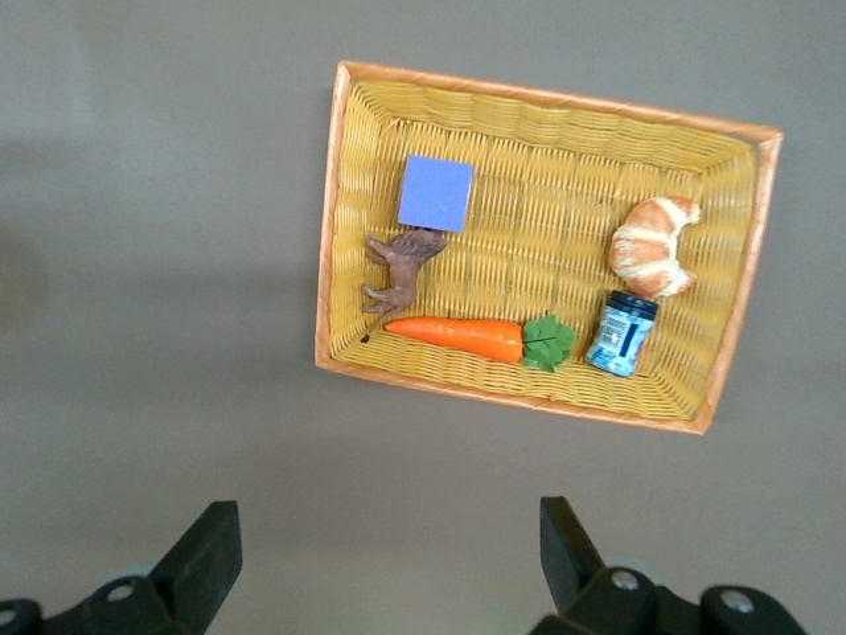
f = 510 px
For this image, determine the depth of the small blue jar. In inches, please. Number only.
19.4

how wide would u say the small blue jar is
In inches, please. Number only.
1.7

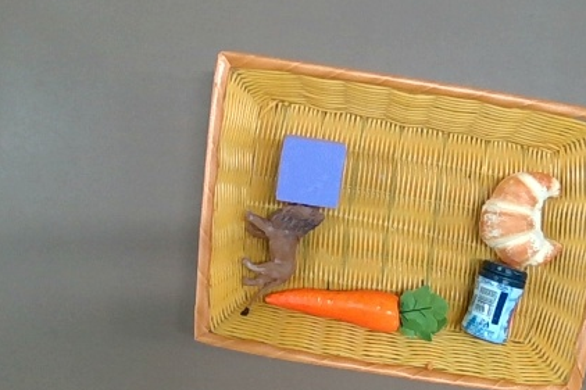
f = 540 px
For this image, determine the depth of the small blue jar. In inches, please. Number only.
21.3

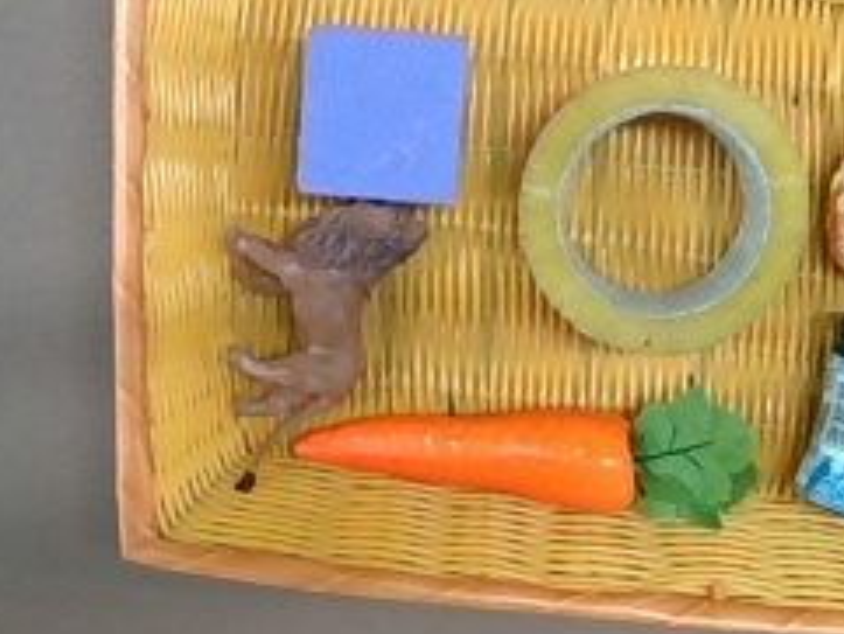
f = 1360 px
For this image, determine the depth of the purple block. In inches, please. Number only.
19.8

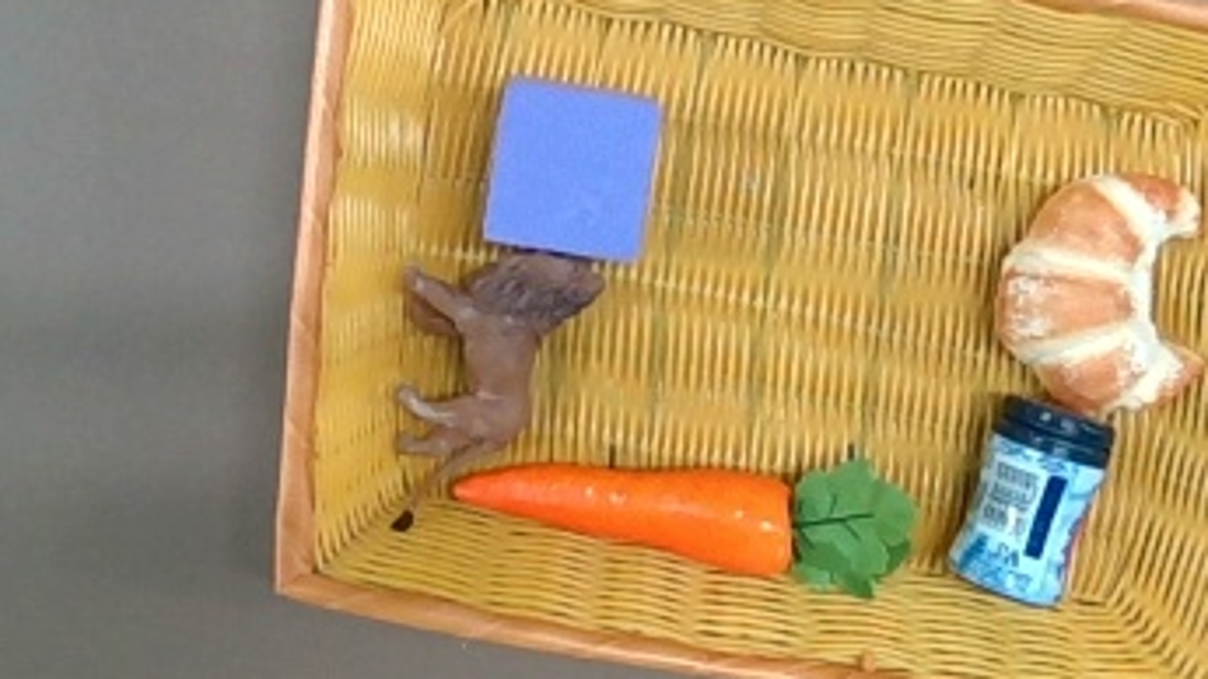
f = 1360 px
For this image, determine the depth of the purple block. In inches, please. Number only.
20.2

